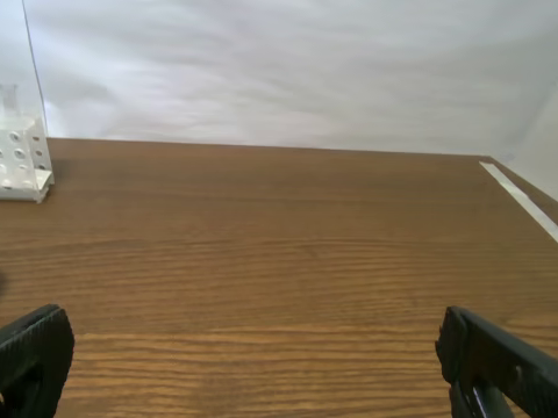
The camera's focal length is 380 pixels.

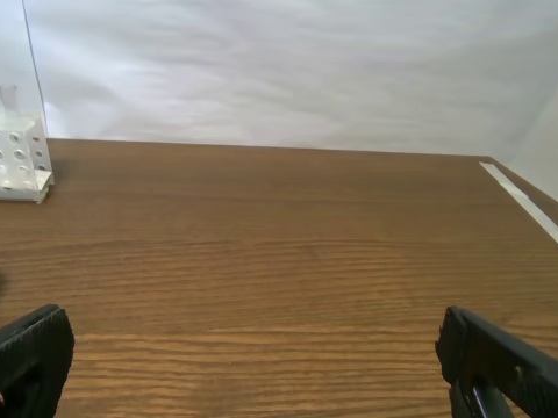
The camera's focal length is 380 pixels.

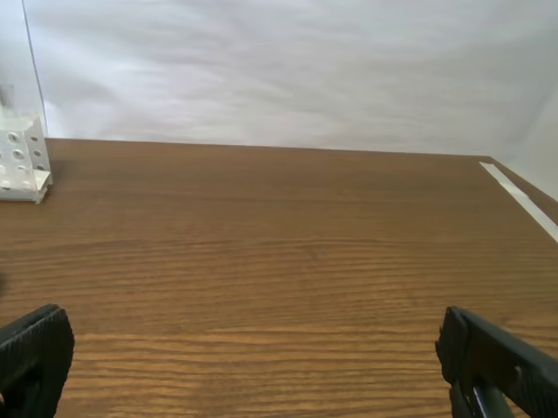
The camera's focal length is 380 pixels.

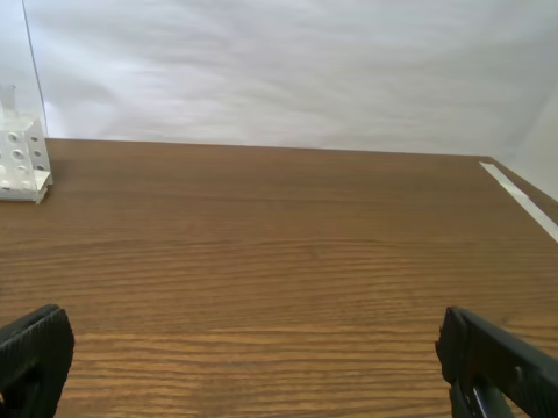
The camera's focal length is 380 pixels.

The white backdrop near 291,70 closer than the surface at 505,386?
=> No
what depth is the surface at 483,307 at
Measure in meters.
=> 0.380
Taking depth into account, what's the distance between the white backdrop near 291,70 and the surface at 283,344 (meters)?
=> 0.424
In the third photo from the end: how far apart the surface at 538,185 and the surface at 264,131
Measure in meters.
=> 0.523
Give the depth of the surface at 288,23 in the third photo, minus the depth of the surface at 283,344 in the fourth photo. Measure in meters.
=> 0.239
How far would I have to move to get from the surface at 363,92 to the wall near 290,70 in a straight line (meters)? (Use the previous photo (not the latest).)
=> 0.128
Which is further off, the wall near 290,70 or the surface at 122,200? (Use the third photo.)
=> wall near 290,70
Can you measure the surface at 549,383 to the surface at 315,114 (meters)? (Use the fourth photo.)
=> 0.594
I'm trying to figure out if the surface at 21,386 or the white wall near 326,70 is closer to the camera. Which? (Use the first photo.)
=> surface at 21,386
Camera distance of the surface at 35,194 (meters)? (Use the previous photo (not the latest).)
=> 0.416
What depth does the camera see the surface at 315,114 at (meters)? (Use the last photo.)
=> 0.631
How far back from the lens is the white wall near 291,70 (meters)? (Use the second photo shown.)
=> 0.584
